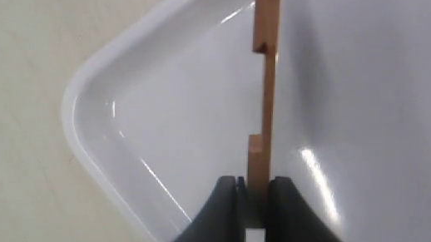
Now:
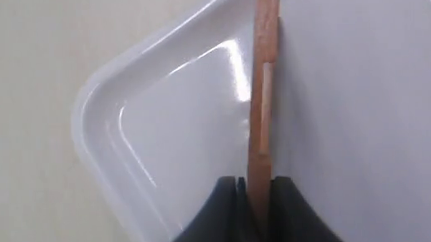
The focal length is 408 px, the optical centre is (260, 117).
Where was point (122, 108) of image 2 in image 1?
[115, 101]
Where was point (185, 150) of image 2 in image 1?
[187, 145]
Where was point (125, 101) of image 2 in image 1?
[118, 93]
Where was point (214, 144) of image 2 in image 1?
[218, 139]
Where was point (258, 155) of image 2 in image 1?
moved
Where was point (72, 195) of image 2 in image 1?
[75, 191]
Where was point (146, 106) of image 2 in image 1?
[142, 98]
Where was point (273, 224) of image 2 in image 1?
on the gripper
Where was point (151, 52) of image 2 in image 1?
[142, 39]
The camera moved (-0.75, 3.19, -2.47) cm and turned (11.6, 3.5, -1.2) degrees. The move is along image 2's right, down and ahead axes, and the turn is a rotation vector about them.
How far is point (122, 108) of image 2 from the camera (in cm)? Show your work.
In image 1: (115, 101)
Lens distortion: small
With the camera's turn undone = (115, 101) rotated by (-11.6, -3.5, 1.2) degrees = (84, 181)
Disparity in y = 181 − 108 = 73 px
Pixels from centre = 181 − 117 = 64 px
Depth = (focal length × move down − pixels from centre × move ahead) ÷ disparity = (408 × 3.19 − 64 × (-2.47)) ÷ 73 = (1301.52 − (-158.08)) ÷ 73 = 1459.6 ÷ 73 = 20.0 cm
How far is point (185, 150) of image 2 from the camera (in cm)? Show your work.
In image 1: (187, 145)
Lens distortion: small
With the camera's turn undone = (187, 145) rotated by (-11.6, -3.5, 1.2) degrees = (156, 229)
Disparity in y = 229 − 150 = 79 px
Pixels from centre = 229 − 117 = 112 px
Depth = (focal length × move down − pixels from centre × move ahead) ÷ disparity = (408 × 3.19 − 112 × (-2.47)) ÷ 79 = (1301.52 − (-276.64)) ÷ 79 = 1578.16 ÷ 79 = 20.0 cm
